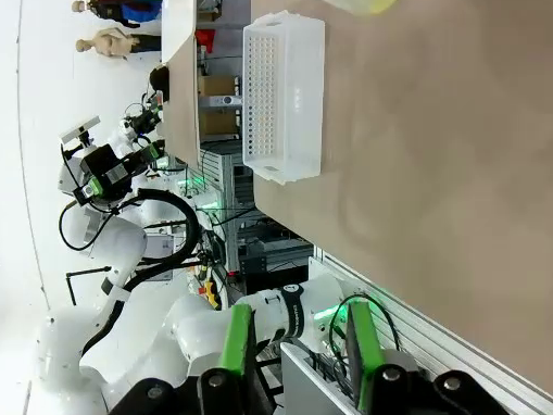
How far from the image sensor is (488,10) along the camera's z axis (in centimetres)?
32.3

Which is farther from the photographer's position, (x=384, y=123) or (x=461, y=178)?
(x=384, y=123)

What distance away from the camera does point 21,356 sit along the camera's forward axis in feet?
11.477

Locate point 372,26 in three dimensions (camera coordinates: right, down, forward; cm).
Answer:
(13.2, -25.4, 50.0)

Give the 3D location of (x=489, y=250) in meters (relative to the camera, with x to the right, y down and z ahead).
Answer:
(0.221, 0.043, 0.366)

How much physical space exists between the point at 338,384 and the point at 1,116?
395.6 cm

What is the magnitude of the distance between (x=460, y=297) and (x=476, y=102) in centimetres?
21.7

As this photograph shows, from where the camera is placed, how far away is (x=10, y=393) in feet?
9.494

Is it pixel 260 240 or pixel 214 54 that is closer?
pixel 260 240

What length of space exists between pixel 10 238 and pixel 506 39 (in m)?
4.410

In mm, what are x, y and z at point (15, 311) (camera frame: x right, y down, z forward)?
(-2914, 1117, 3598)

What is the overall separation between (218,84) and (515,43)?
9.173ft

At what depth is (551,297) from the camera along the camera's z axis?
0.296 metres

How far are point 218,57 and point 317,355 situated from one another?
3020 millimetres

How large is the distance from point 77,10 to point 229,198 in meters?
2.885

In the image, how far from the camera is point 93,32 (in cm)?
345.0

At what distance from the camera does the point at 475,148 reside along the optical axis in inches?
14.68

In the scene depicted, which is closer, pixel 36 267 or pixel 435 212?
pixel 435 212

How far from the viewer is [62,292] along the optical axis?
3837mm

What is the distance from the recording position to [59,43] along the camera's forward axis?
3.315 m

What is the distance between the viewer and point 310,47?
1.963 feet

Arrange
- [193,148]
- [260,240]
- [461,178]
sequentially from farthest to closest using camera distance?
[260,240] → [193,148] → [461,178]

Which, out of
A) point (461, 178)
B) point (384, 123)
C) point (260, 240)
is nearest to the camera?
point (461, 178)
